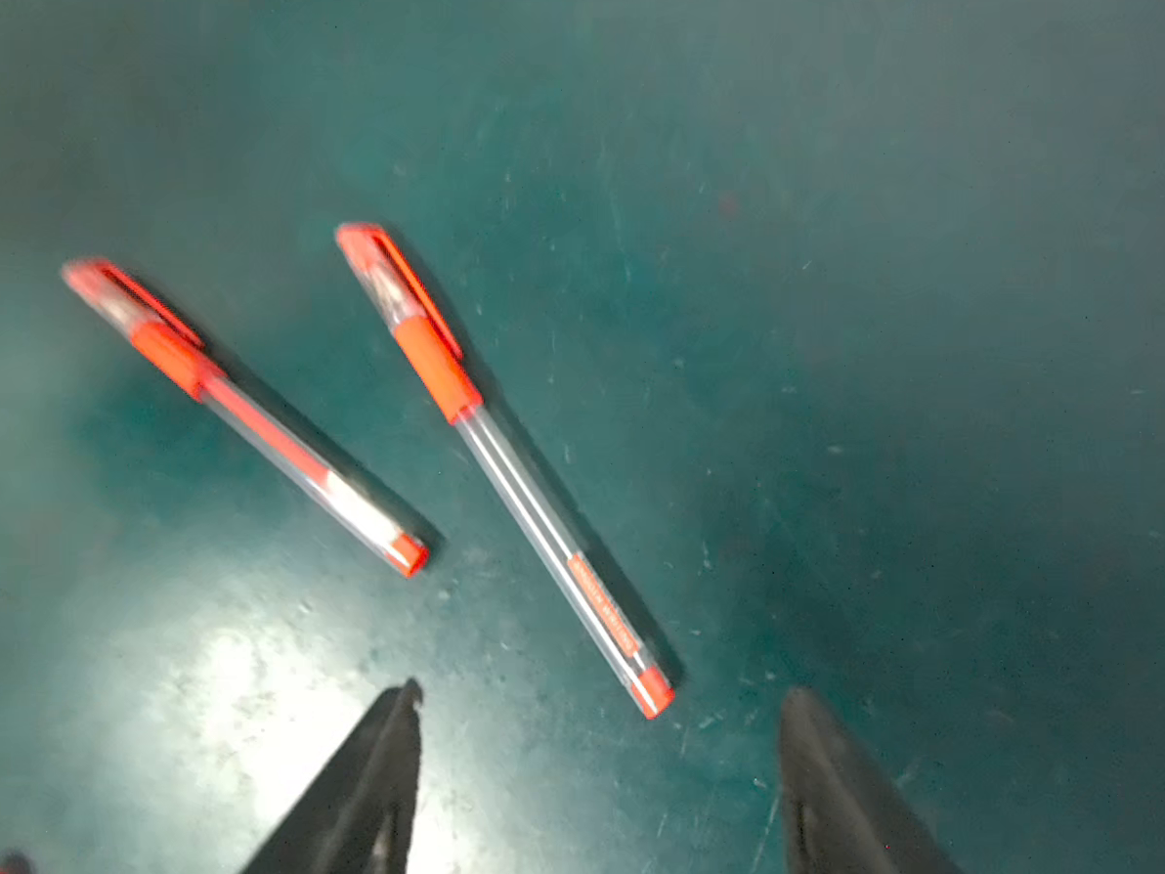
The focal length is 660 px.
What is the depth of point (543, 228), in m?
0.196
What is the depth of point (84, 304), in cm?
22.1
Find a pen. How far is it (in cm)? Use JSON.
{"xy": [369, 249], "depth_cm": 19.4}
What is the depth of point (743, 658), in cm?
15.8
